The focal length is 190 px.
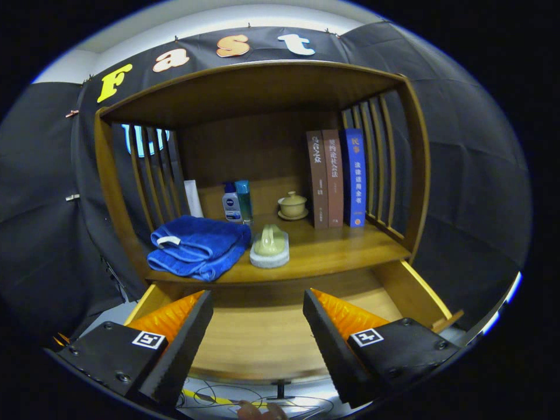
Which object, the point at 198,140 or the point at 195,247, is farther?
the point at 198,140

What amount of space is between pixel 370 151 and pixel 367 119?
10.8 centimetres

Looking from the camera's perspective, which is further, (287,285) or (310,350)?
(287,285)

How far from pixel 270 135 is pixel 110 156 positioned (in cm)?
44.6

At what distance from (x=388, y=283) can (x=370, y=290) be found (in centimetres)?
4.8

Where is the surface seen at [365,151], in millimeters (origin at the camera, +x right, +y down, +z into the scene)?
(224, -174, 439)

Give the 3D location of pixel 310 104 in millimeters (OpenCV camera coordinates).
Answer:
(93, -336, 452)

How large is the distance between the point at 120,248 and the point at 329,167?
1.322 meters

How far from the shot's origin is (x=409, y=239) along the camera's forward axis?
304 millimetres

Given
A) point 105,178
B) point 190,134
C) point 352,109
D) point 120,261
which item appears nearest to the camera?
point 105,178

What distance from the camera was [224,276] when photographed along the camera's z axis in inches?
12.02

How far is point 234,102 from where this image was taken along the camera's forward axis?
0.366 metres

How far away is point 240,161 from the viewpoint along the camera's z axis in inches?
22.31

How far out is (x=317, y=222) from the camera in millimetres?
469

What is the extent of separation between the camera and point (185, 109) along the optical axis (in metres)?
0.332

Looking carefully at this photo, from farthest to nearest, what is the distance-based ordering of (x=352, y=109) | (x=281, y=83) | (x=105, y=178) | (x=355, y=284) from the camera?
1. (x=352, y=109)
2. (x=355, y=284)
3. (x=281, y=83)
4. (x=105, y=178)

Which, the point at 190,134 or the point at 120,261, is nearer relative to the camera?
the point at 190,134

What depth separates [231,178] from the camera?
1.913 feet

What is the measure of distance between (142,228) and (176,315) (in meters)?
1.145

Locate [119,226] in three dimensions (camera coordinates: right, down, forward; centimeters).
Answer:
(-28.2, 3.0, 25.0)

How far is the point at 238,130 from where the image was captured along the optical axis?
53.4 centimetres

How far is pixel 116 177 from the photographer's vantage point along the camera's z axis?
24.6 centimetres

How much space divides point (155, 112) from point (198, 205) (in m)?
0.323
